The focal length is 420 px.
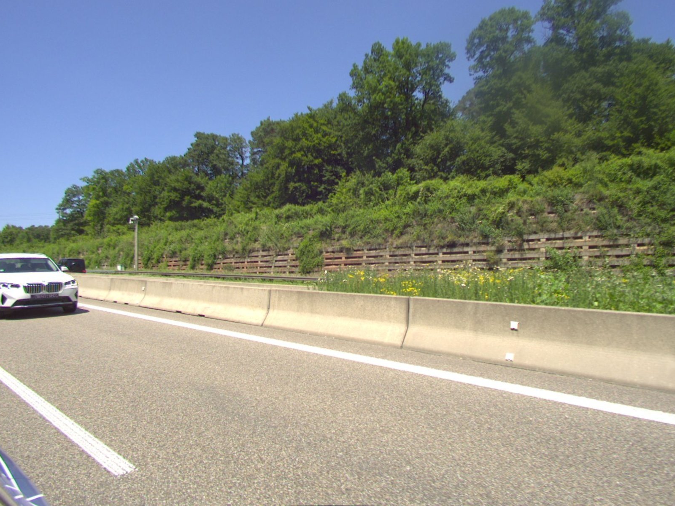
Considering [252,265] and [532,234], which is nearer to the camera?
[532,234]

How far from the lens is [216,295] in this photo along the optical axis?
10.5m

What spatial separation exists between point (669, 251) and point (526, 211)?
8011mm

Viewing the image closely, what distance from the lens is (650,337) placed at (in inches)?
188

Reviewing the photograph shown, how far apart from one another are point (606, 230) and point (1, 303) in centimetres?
2855

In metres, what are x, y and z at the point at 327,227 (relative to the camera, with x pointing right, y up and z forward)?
(-0.94, 2.37, 39.84)

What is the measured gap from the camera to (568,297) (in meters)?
5.88

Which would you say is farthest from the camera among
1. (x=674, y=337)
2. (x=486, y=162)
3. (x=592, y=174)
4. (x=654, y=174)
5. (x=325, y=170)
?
(x=325, y=170)

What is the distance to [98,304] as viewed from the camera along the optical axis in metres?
14.3

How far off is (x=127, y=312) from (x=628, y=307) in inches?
466

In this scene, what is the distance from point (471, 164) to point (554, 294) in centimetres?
4681

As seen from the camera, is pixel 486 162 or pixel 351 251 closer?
pixel 351 251

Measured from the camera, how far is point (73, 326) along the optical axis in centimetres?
962

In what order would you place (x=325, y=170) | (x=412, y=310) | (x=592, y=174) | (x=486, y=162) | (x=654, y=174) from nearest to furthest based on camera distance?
(x=412, y=310) → (x=654, y=174) → (x=592, y=174) → (x=486, y=162) → (x=325, y=170)

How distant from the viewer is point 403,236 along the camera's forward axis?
113ft

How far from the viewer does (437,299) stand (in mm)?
6781

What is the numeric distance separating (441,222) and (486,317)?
27.3 m

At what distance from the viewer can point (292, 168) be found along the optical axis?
2694 inches

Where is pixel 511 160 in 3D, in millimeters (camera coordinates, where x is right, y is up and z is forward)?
(21271, 10975, 51787)

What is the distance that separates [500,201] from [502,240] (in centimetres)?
299

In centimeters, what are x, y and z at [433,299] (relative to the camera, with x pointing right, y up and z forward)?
(154, -71, 675)

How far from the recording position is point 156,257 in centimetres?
6053

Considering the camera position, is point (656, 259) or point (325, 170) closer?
point (656, 259)
